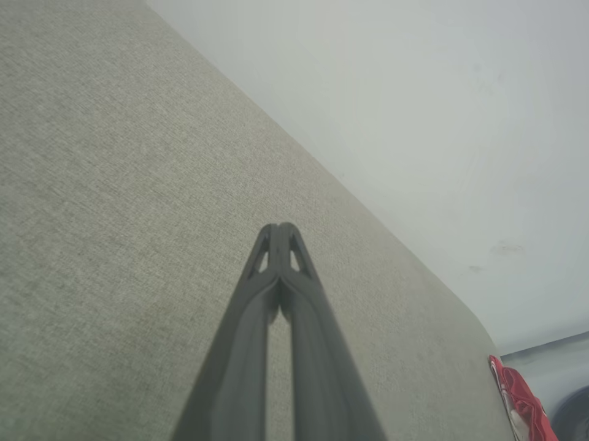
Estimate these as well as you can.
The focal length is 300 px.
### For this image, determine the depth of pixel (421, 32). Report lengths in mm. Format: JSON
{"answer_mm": 505}

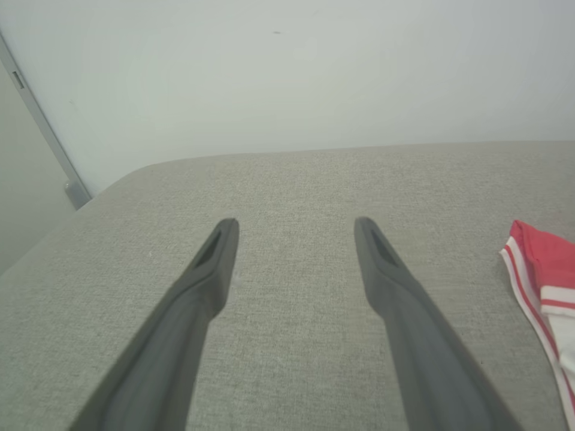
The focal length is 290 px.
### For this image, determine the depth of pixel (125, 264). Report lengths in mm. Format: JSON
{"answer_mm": 291}

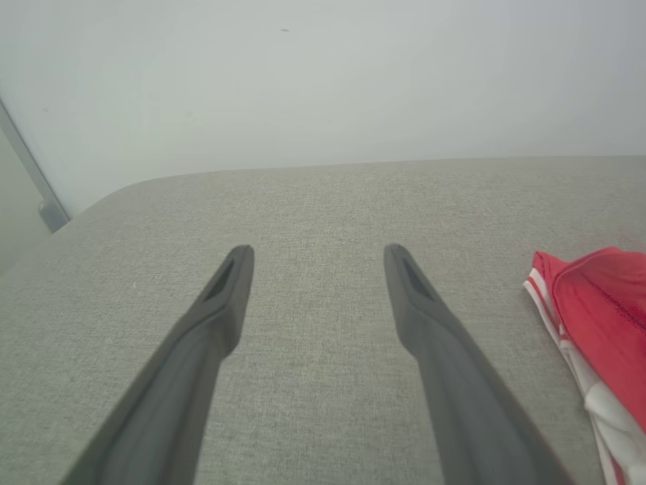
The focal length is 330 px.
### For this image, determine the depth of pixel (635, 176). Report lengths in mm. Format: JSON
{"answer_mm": 335}

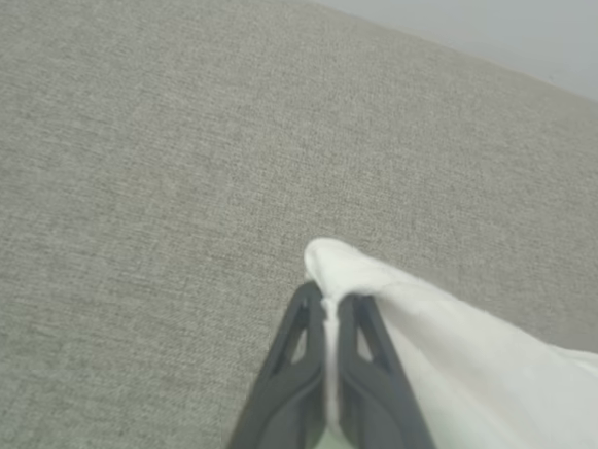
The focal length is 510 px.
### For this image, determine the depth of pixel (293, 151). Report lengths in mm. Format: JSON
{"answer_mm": 228}

